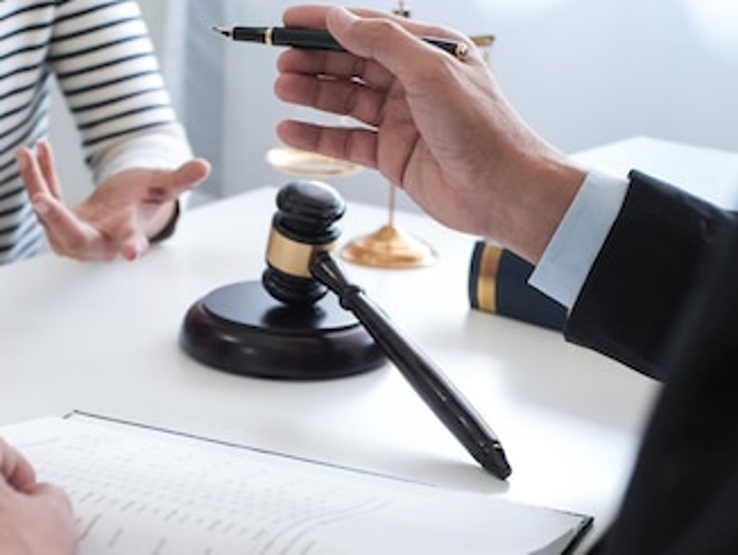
The black pen seen at x=315, y=39: how long?
1) 0.130 metres 2) 0.440 metres 3) 0.239 metres 4) 0.071 metres
1) 0.130 metres

